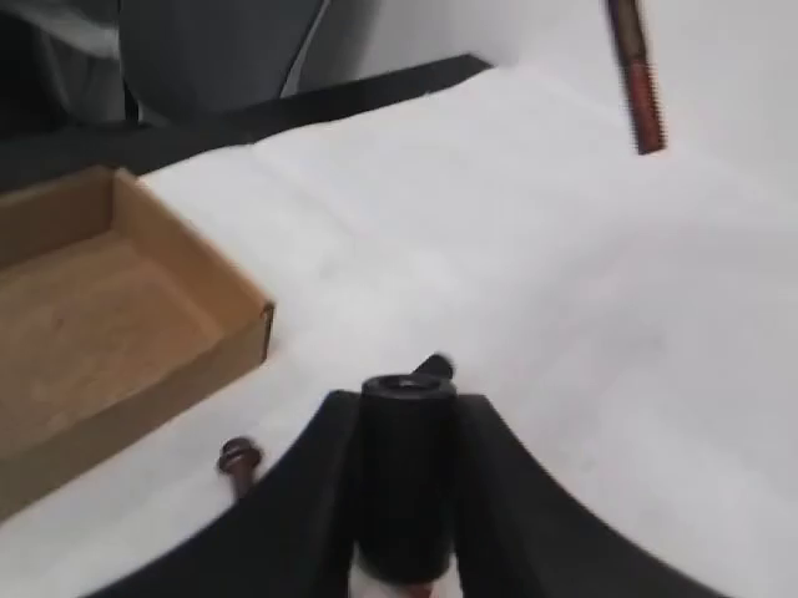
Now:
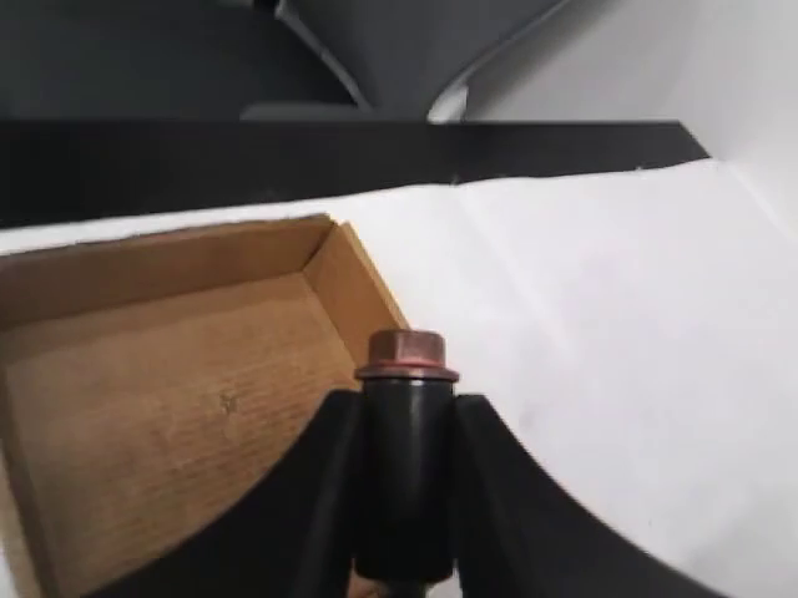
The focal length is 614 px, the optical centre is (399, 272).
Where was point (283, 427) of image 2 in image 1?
[108, 323]
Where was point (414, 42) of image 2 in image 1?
[241, 87]
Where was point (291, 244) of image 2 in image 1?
[84, 206]
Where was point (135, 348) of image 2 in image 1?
out of view
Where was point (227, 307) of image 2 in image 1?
[49, 266]
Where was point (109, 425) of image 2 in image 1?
out of view
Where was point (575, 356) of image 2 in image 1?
[376, 223]
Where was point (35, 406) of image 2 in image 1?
out of view
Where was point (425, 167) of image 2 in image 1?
[222, 143]
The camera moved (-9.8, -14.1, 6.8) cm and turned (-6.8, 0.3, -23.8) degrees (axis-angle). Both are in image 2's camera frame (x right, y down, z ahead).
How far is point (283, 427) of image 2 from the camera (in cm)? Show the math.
Same point in image 1: (108, 323)
Lens distortion: small
With the camera's turn undone = (108, 323) rotated by (6.8, -0.3, 23.8) degrees = (121, 128)
Shift in y = 128 − 427 = -299 px
Pixels from centre = 128 − 272 = -144 px
Depth = (focal length × move down − pixels from centre × move ahead) / shift = (614 × (-14.1) − (-144) × 6.8) / (-299) = (-8657.4 − (-979.2)) / (-299) = -7678.2 / (-299) = 25.7 cm
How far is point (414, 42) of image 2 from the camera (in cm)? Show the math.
Same point in image 1: (241, 87)
Lens distortion: small
With the camera's turn undone = (241, 87) rotated by (6.8, -0.3, 23.8) degrees = (338, -46)
Shift in y = -46 − 42 = -88 px
Pixels from centre = -46 − 272 = -318 px
Depth = (focal length × move down − pixels from centre × move ahead) / shift = (614 × (-14.1) − (-318) × 6.8) / (-88) = (-8657.4 − (-2162.4)) / (-88) = -6495 / (-88) = 73.8 cm
